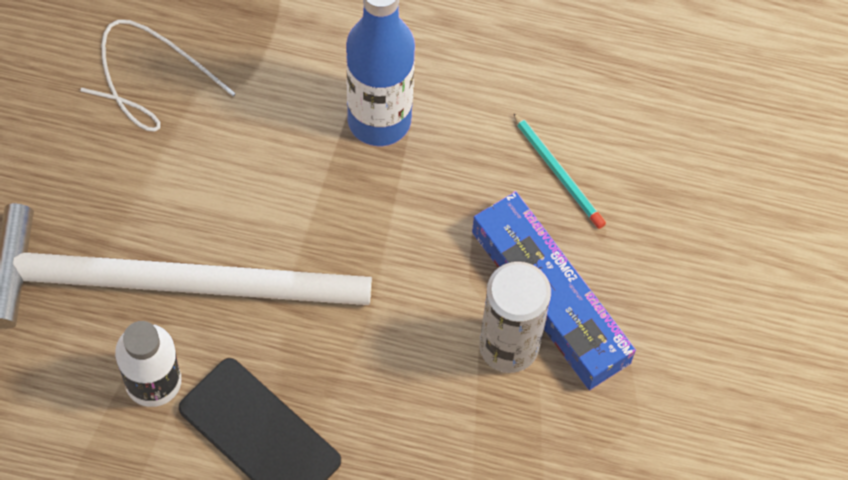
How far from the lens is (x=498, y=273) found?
1.69 m

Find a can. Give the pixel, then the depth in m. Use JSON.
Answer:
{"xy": [514, 317], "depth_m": 1.680}

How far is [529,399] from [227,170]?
0.35 m

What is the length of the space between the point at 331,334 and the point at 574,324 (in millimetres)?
216

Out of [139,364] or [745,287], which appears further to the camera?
[745,287]

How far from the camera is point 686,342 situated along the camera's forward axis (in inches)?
71.53

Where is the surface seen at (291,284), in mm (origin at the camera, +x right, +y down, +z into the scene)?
(-117, 39, 1802)

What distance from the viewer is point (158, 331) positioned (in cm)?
171.9

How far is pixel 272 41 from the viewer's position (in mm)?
1929

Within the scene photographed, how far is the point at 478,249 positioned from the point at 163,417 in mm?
321

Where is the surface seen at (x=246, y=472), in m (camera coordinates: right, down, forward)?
(-0.153, 0.200, 1.750)

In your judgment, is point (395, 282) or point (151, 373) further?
point (395, 282)

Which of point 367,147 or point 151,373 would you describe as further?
point 367,147

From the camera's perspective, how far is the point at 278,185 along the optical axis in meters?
1.87

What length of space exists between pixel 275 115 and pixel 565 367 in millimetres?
361

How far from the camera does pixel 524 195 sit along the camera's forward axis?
73.65 inches

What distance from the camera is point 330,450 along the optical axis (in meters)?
1.76

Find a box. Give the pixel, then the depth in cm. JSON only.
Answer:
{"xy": [570, 297], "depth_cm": 179.2}

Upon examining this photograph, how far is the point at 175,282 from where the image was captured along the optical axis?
5.917ft
